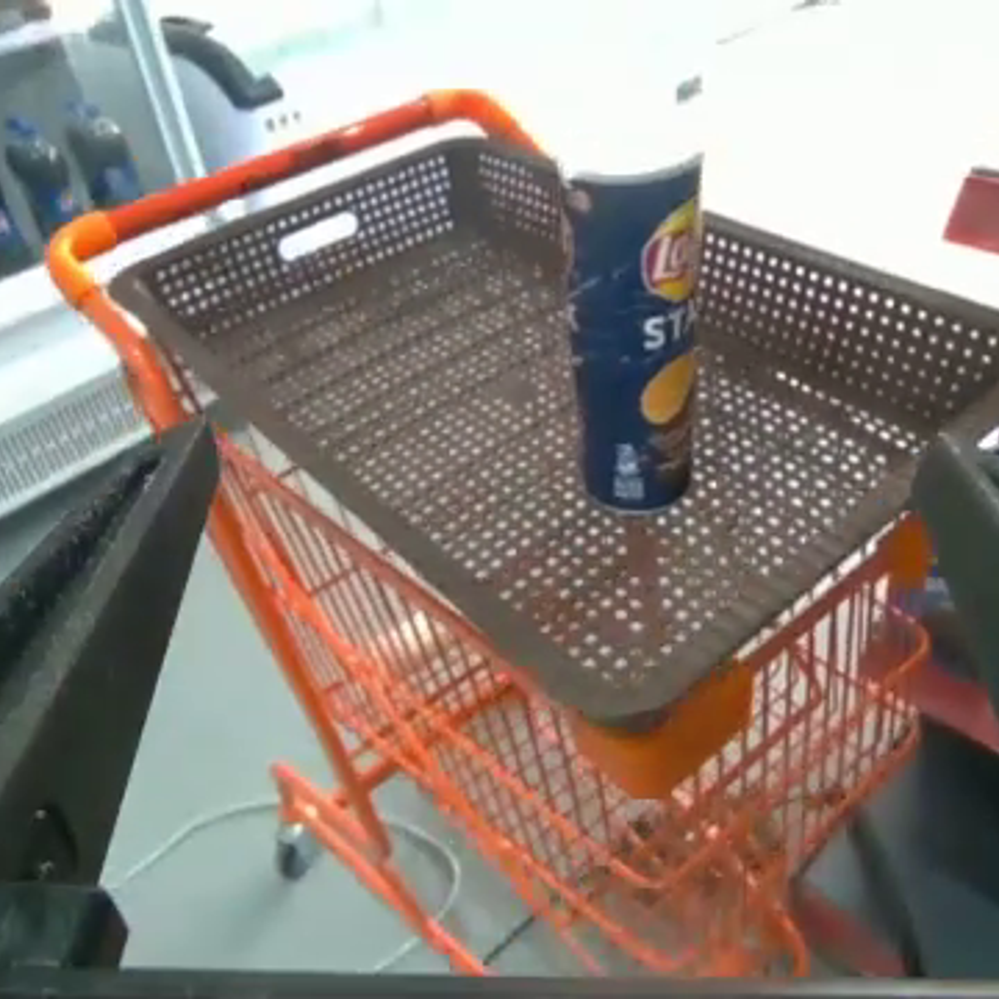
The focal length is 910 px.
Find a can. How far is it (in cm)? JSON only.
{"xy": [634, 212], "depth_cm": 40.1}
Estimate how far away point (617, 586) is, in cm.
51.4
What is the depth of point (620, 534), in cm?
54.3
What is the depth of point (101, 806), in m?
0.090
